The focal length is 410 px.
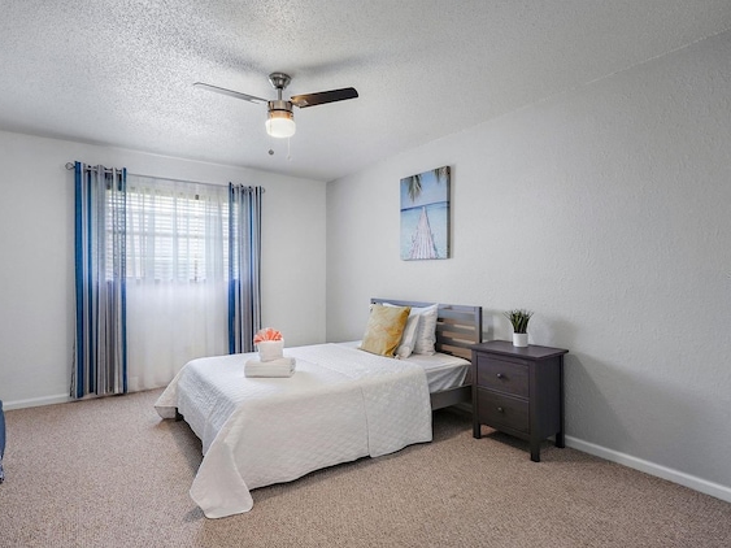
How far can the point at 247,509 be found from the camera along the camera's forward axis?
219 cm

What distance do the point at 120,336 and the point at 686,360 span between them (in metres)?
4.78

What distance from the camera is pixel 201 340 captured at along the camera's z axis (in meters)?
4.80

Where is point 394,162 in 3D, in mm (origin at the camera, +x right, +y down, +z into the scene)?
(314, -1234, 4563)

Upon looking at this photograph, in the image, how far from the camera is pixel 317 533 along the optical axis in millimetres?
2009

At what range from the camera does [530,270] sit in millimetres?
3263

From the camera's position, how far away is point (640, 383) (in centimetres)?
265

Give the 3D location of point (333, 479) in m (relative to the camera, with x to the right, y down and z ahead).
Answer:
(-0.20, 1.28, 2.53)

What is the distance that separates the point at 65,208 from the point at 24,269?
70 cm

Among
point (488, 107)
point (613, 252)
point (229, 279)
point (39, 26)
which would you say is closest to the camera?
point (39, 26)

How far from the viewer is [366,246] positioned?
5.02 m

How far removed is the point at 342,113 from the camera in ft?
11.1

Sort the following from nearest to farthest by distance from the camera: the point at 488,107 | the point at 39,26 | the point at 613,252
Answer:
the point at 39,26 < the point at 613,252 < the point at 488,107

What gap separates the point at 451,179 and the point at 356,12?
2.01 meters

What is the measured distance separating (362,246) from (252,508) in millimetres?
3361

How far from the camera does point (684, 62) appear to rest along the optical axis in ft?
8.10

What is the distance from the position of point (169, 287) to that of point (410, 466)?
3.34 meters

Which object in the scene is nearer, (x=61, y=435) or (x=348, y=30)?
(x=348, y=30)

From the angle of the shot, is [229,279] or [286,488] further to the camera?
[229,279]

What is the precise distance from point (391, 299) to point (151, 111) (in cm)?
290

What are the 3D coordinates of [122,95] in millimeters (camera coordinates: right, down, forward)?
(-1812, -1330, 3017)

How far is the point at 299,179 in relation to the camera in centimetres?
558
